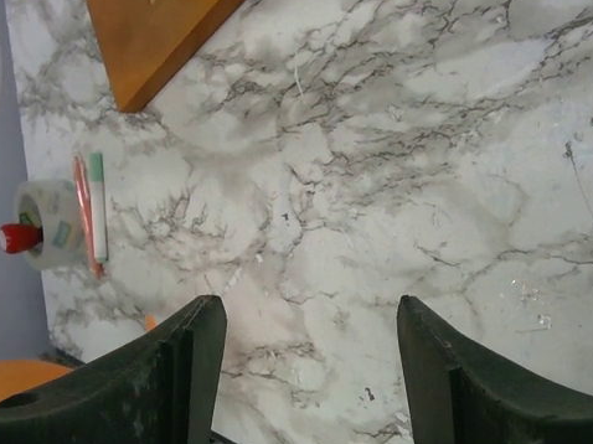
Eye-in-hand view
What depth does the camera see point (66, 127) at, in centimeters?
59.8 cm

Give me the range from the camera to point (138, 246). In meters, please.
0.513 m

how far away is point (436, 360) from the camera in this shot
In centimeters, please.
9.0 cm

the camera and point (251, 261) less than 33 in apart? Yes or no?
yes

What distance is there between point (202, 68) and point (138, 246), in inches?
8.0 in

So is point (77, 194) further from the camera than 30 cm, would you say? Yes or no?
yes

